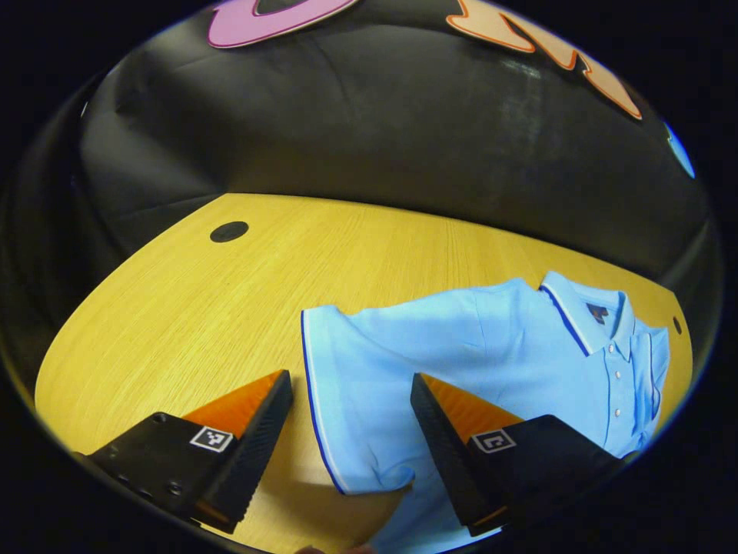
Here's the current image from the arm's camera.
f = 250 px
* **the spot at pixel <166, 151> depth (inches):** 11.2
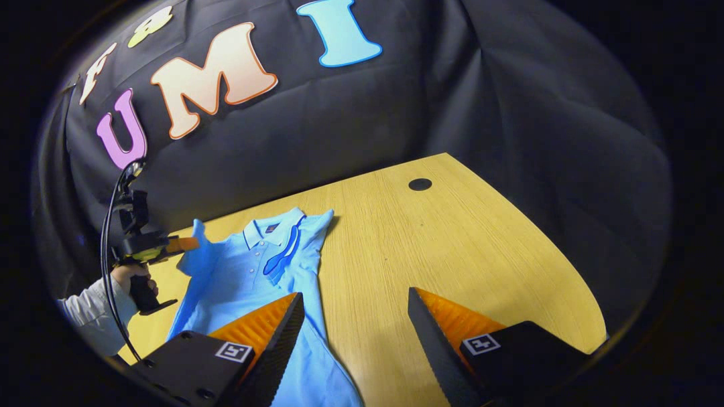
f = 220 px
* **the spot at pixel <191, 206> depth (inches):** 21.7
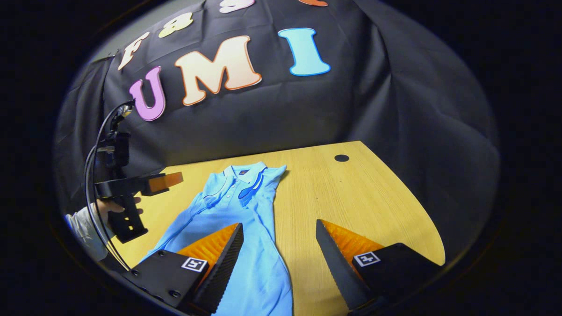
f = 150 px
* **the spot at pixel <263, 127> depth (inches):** 24.0
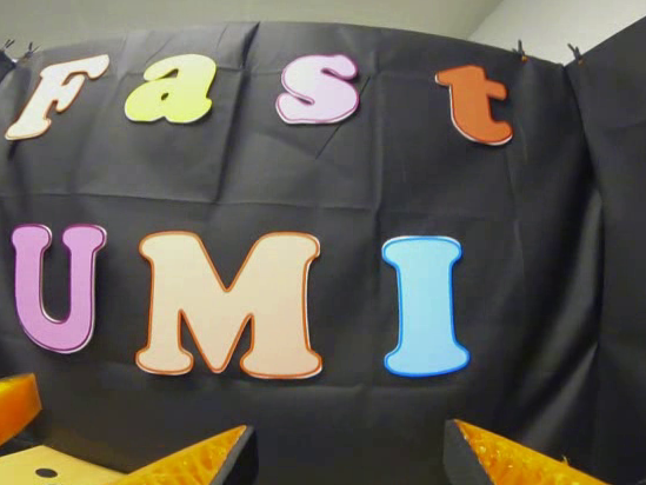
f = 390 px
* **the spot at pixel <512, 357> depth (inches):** 26.4
